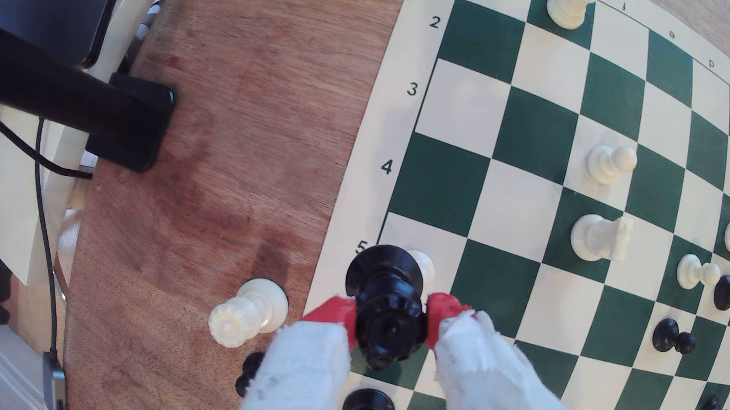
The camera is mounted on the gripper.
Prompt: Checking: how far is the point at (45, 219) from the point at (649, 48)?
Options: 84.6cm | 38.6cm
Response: 38.6cm

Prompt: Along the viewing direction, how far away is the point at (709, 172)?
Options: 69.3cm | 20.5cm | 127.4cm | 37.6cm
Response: 20.5cm

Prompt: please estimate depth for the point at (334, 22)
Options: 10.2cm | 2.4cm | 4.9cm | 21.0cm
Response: 21.0cm

